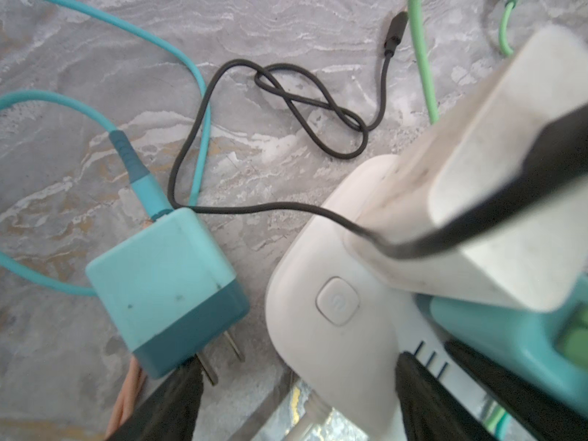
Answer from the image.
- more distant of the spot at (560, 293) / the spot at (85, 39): the spot at (85, 39)
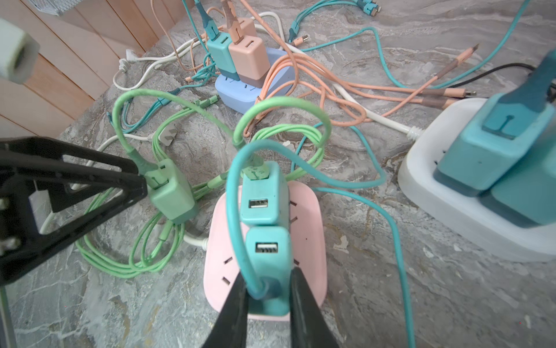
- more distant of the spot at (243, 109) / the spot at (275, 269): the spot at (243, 109)
